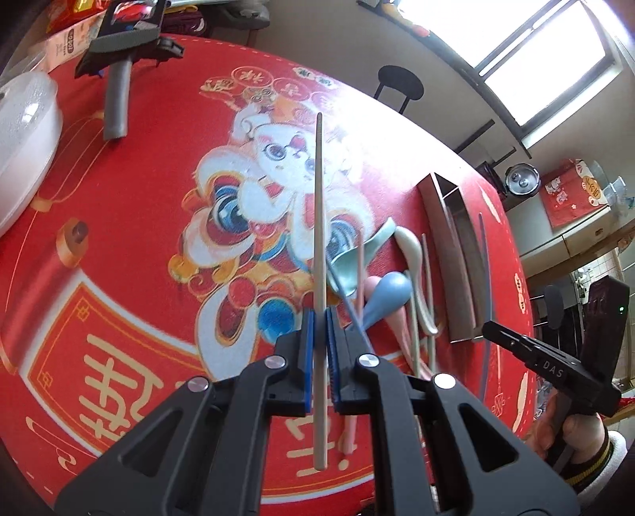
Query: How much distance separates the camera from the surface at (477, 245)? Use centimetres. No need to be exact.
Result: The surface at (477, 245) sits about 35cm away.
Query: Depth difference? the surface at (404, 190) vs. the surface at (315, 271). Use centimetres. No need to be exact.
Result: It's 24cm deeper.
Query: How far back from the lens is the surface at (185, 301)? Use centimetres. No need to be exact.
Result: That's 17cm.
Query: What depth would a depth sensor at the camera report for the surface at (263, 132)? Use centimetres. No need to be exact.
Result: 28cm.
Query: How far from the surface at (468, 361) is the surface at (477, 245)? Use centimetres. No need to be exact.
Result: Straight line: 19cm.
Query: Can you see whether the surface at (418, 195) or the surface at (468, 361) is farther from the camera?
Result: I'd go with the surface at (418, 195).
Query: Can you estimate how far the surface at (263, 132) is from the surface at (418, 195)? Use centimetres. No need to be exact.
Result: That's roughly 27cm.
